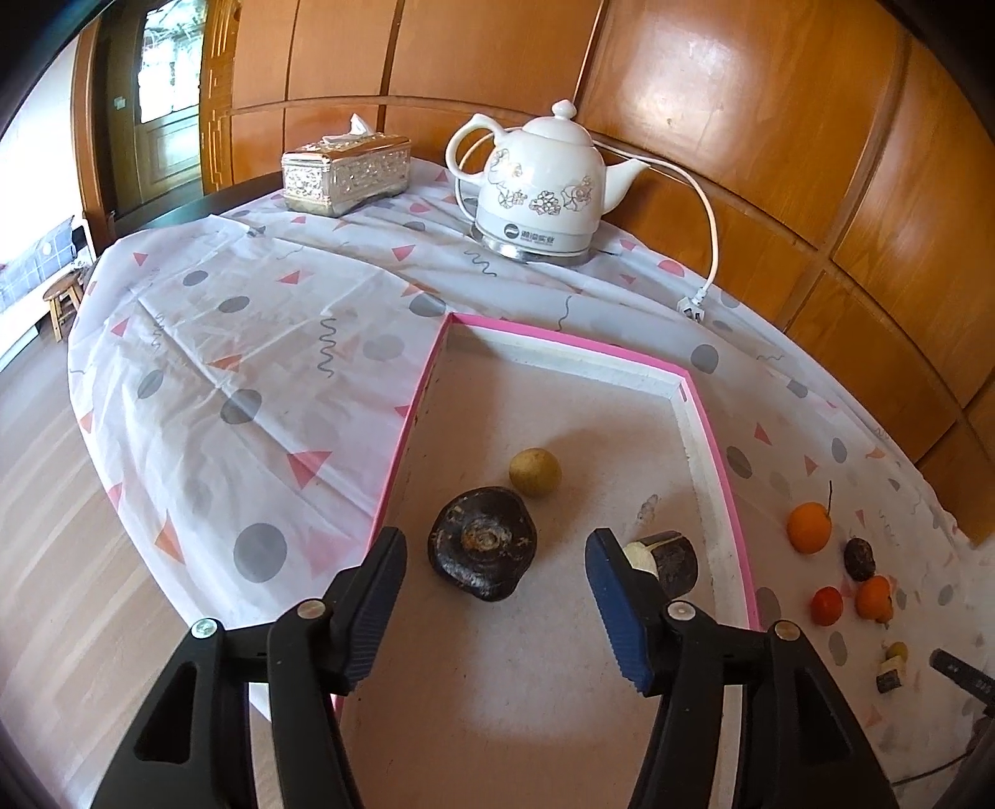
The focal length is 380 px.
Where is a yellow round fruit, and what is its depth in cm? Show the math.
Pixel: (535, 472)
Edge pixels: (508, 473), (561, 473)
Span in pixels = 561 − 508 = 53 px
Physical span ≈ 2.7 cm
Depth = focal length × physical span / span in pixels = 380 × 2.7 / 53 = 19.4 cm
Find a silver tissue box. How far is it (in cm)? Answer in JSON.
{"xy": [346, 170], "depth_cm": 38.4}
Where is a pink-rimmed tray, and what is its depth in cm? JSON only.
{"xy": [622, 357], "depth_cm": 26.5}
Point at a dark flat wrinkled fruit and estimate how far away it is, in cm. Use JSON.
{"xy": [482, 551], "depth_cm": 15.3}
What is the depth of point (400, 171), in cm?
46.4
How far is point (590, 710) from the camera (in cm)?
13.4
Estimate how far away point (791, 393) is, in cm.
32.1
